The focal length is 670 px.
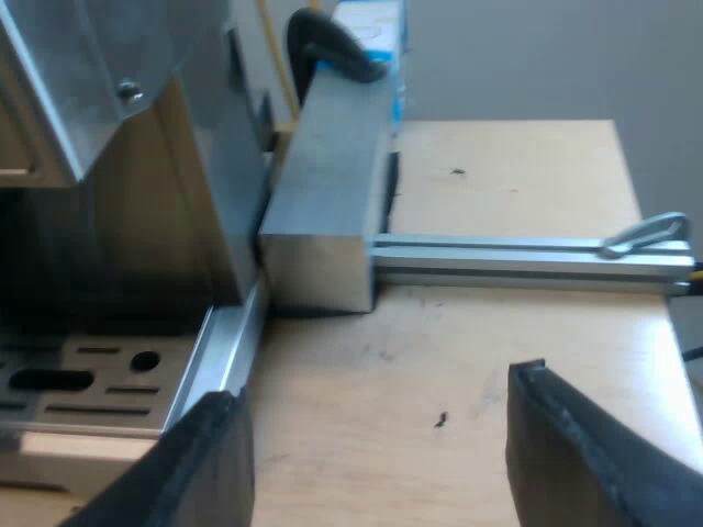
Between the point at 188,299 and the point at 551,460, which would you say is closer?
the point at 551,460

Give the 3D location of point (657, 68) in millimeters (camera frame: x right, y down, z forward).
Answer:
(512, -359, 1173)

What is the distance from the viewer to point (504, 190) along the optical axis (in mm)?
638

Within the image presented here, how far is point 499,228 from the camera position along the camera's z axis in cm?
59.5

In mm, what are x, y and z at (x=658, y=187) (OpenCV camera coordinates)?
(587, -175, 1340)

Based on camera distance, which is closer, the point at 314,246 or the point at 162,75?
the point at 162,75

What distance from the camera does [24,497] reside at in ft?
1.398

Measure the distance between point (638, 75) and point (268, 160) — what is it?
2.850ft

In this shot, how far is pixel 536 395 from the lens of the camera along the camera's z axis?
109mm

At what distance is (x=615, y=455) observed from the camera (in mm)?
88

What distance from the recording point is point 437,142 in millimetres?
711

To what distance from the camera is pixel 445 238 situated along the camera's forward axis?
541mm

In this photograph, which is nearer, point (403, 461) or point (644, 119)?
point (403, 461)

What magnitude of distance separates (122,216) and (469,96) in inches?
36.33

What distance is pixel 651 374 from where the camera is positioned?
1.527 feet

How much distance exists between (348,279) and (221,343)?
0.362 feet

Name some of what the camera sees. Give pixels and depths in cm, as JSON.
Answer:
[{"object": "drip tray", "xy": [99, 384], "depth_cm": 41.7}, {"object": "aluminium rail", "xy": [527, 261], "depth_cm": 51.6}, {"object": "metal block", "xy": [324, 209], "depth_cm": 49.8}]

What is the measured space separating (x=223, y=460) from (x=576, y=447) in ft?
0.170
